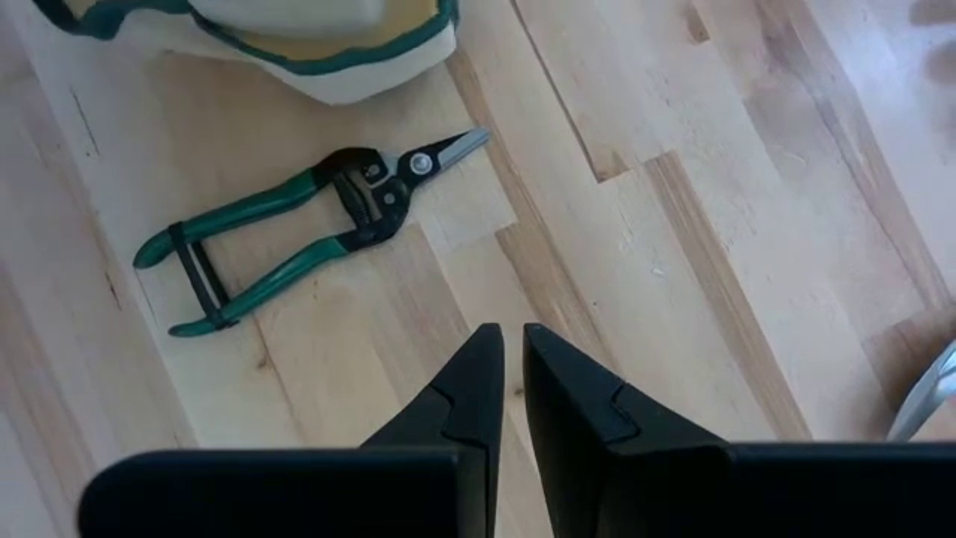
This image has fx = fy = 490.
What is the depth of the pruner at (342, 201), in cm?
22.4
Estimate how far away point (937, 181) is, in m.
0.25
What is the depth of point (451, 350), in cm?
23.1
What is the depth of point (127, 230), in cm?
22.5
